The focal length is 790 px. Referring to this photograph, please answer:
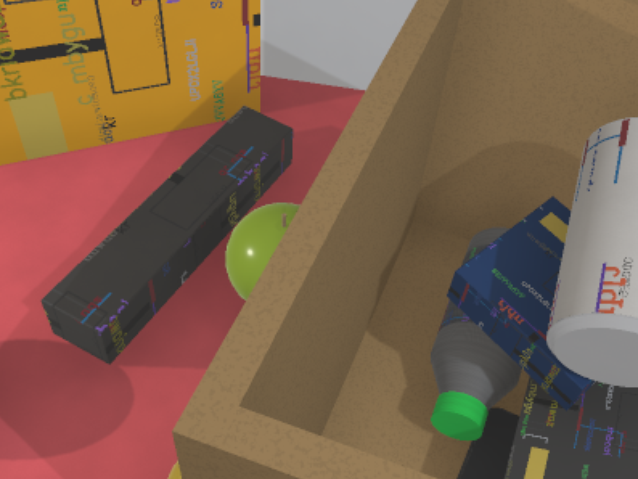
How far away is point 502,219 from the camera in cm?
53.1

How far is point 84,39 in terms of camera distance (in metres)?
0.528

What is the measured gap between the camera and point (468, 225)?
54.9 cm

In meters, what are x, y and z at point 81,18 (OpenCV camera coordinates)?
(-0.146, -0.138, 0.516)

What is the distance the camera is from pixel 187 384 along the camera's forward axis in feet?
1.594

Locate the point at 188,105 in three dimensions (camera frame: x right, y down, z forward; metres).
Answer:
(-0.094, -0.099, 0.600)

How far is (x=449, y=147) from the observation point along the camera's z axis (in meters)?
0.502

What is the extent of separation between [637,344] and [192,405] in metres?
0.195

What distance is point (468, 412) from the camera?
0.431 m

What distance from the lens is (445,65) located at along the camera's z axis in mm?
443

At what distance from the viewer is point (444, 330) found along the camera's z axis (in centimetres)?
46.5
